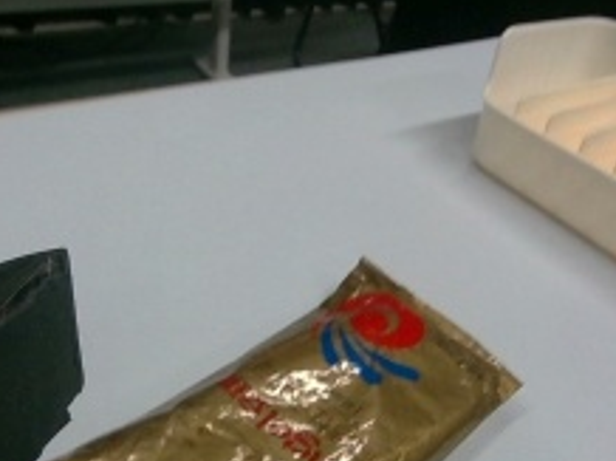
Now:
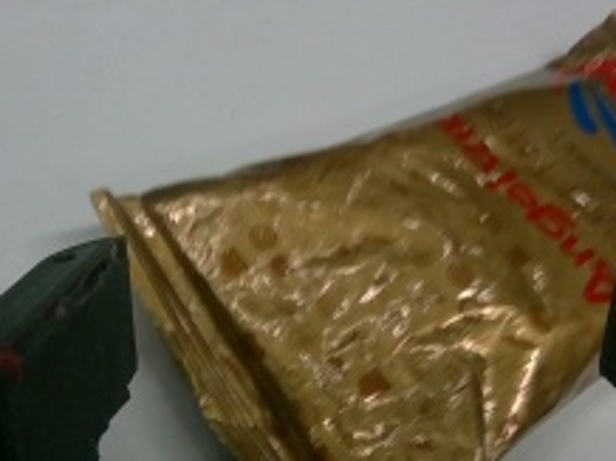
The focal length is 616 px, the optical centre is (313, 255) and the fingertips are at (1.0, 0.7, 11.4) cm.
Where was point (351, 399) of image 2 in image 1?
out of view
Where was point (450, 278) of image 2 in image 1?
out of view
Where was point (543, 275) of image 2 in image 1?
out of view
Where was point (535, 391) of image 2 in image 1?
out of view
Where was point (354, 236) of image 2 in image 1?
out of view
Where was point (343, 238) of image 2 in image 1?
out of view
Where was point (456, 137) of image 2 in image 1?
[233, 392]
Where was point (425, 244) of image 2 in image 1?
out of view
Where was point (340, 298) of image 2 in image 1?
out of view
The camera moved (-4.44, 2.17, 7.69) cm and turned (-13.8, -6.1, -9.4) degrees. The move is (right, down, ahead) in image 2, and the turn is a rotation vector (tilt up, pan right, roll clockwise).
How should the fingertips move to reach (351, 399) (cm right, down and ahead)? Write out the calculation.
In image 1: out of view, so can't triangulate
Depth by eye: about 11.6 cm
Right of the camera = (x - centre x) * depth / focal length = (351 - 313) * 11.6 / 616 = 0.7 cm
Down from the camera = (y - centre y) * depth / focal length = (399 - 255) * 11.6 / 616 = 2.7 cm
Offset = (right, down, depth) - fingertips = (0.7, 2.7, 11.6) - (1.0, 0.7, 11.4) = (-0.3, 2.0, 0.2) cm
Between the fingers? no
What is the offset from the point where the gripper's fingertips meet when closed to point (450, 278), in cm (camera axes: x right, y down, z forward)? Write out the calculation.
In image 1: out of view, so can't triangulate
Depth by eye: about 13.2 cm
Right of the camera = (x - centre x) * depth / focal length = (450 - 313) * 13.2 / 616 = 2.9 cm
Down from the camera = (y - centre y) * depth / focal length = (278 - 255) * 13.2 / 616 = 0.5 cm
Offset = (right, down, depth) - fingertips = (2.9, 0.5, 13.2) - (1.0, 0.7, 11.4) = (1.9, -0.2, 1.8) cm
Between the fingers? no
